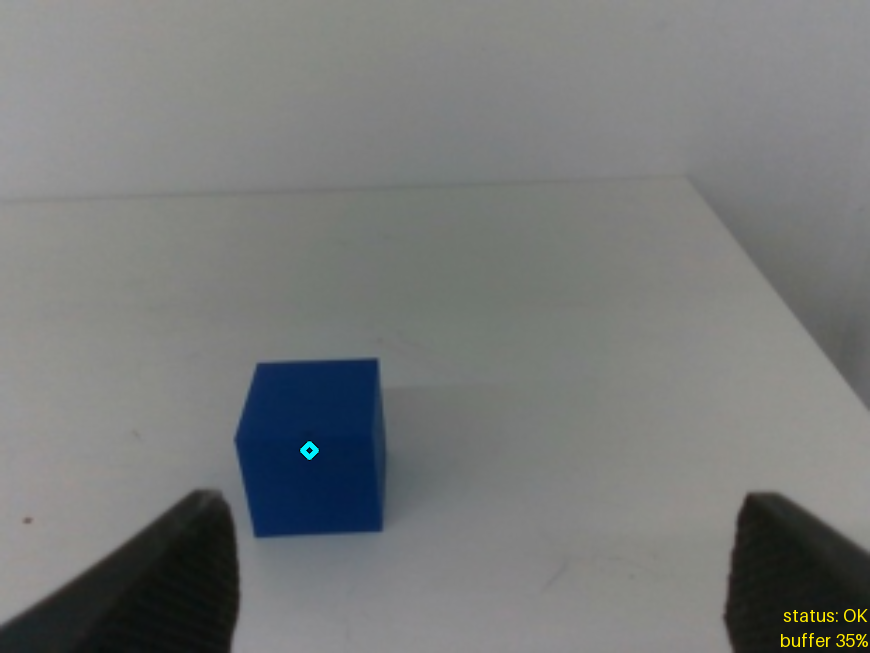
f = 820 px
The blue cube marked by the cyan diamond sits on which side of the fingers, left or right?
left
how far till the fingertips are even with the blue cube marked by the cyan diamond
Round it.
6 in
